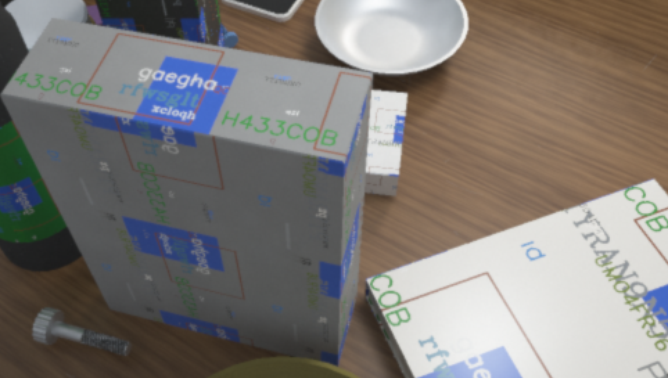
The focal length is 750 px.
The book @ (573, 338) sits 0.482 m from the camera.
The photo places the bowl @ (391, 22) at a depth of 0.683 m.
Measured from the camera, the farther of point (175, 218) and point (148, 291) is point (148, 291).
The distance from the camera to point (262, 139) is 0.324 m.
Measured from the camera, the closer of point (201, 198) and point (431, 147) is point (201, 198).
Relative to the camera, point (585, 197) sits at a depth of 0.576 m.
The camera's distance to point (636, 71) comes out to 0.653 m.
